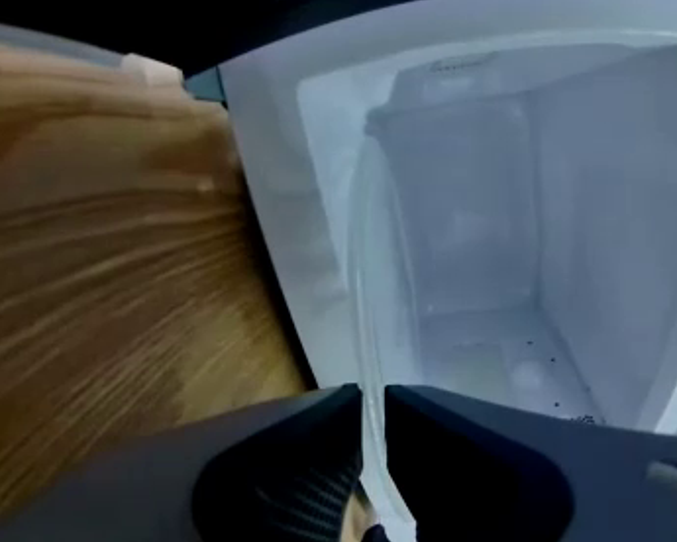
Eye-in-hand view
Find the depth of pixel <246, 160>. Answer in a sentence.
The z-distance from the camera to pixel <246, 160> is 0.101 m.
Next, the distance between pixel <299, 252> and pixel <269, 108>. Answer in a sentence.
Measured in 3D, the distance from pixel <299, 252> to pixel <269, 108> is 0.053 m.
Camera-to-pixel <222, 63> range? Answer in a sentence.
Looking through the camera, pixel <222, 63> is about 0.082 m away.
Is pixel <299, 252> more than 0.2 m from where the picture was taken?
no
Which is farther away in this picture, pixel <342, 366> or pixel <497, 122>? Answer in a sentence.
In terms of distance to the camera, between pixel <342, 366> and pixel <497, 122> the larger belongs to pixel <497, 122>.
